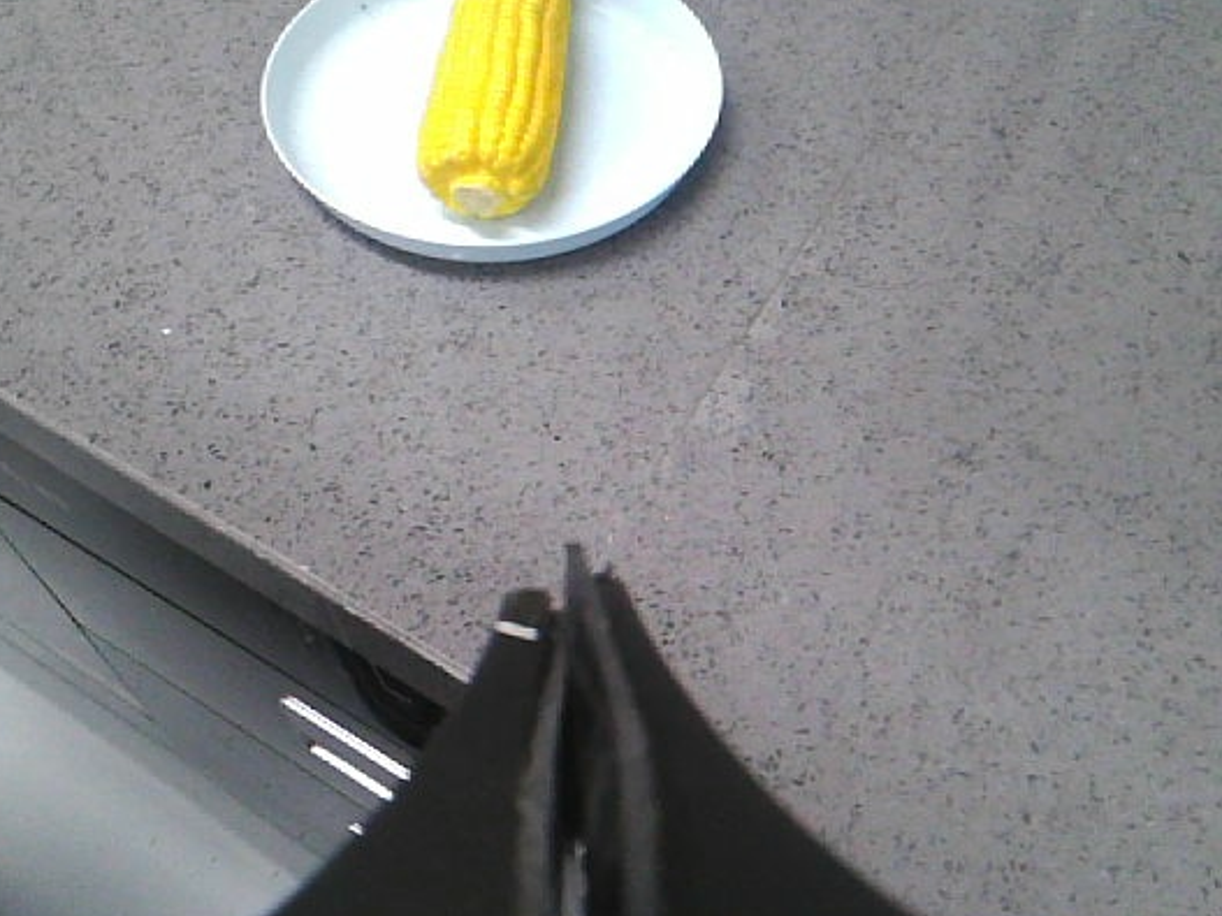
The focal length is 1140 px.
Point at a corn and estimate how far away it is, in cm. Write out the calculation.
Location: (492, 119)
Edges: (447, 35), (565, 60)
Apparent size = √((565 - 447)² + (60 - 35)²) = 121 px
Physical size ≈ 4.6 cm
Distance = focal length · physical size / apparent size = 1140 · 4.6 / 121 = 43.3 cm
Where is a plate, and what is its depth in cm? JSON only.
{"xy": [348, 75], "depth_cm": 48.1}
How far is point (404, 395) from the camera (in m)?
0.39
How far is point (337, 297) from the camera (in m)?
0.42
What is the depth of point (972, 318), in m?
0.41
